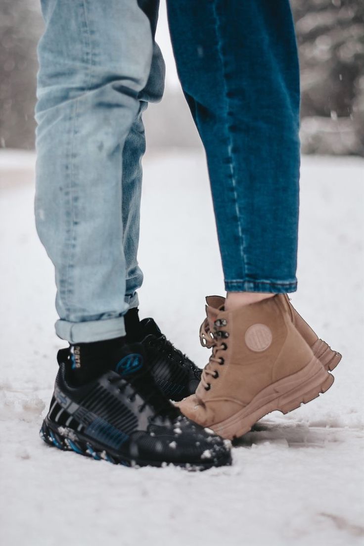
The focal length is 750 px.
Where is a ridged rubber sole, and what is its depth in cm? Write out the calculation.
Position in the image: (108, 455)
Edges: (39, 433), (229, 465)
Span in the image = √((229 − 39)² + (465 − 433)²) = 193 px
Physical span ≈ 28.3 cm
Distance = focal length × physical span / span in the image = 750 × 28.3 / 193 = 110.0 cm
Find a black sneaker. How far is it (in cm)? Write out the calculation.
Position in the image: (126, 419)
Edges: (54, 392), (230, 456)
Span in the image = √((230 − 54)² + (456 − 392)²) = 187 px
Physical span ≈ 27.2 cm
Distance = focal length × physical span / span in the image = 750 × 27.2 / 187 = 109.1 cm
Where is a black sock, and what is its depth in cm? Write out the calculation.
Position in the image: (92, 359)
Edges: (71, 376), (124, 337)
Span in the image = √((124 − 71)² + (376 − 337)²) = 66 px
Physical span ≈ 9.7 cm
Distance = focal length × physical span / span in the image = 750 × 9.7 / 66 = 110.2 cm
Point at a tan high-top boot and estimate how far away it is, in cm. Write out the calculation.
Position in the image: (254, 369)
Edges: (203, 425), (295, 326)
Span in the image = √((295 − 203)² + (425 − 326)²) = 135 px
Physical span ≈ 20.9 cm
Distance = focal length × physical span / span in the image = 750 × 20.9 / 135 = 116.1 cm
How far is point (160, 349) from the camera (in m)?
1.318
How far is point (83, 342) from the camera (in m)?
1.090
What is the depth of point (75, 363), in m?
1.115
